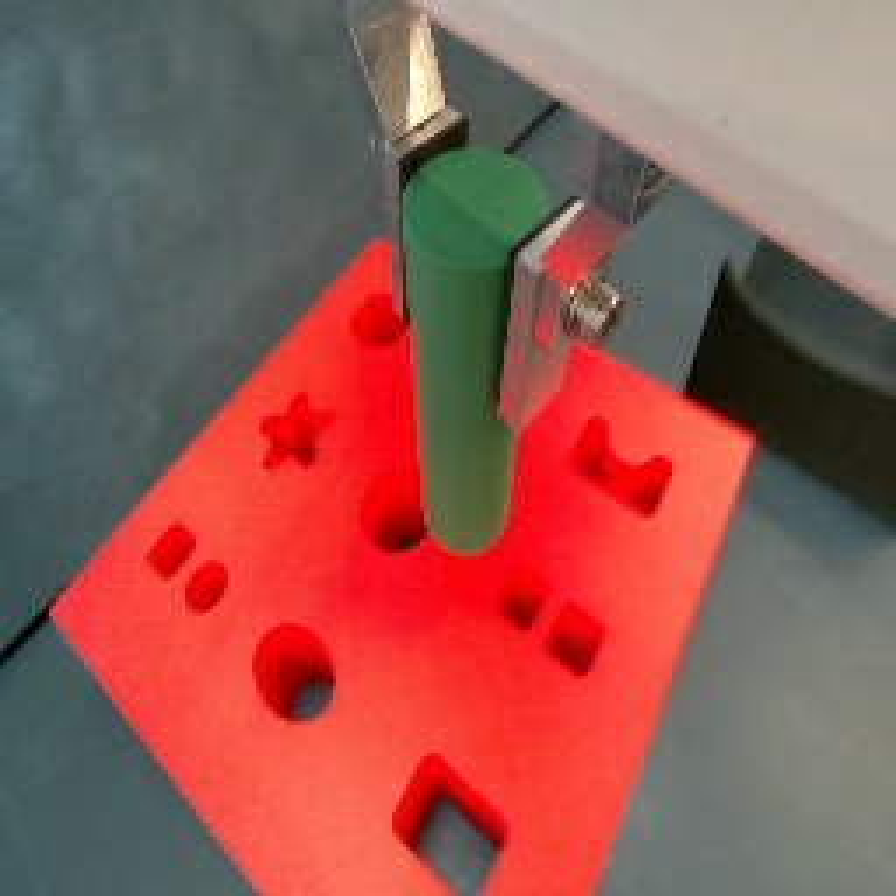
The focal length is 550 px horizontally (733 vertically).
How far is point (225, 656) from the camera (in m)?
0.22
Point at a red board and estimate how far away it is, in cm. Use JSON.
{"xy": [519, 687], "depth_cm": 20.6}
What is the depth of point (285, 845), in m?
0.19
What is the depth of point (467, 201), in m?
0.12
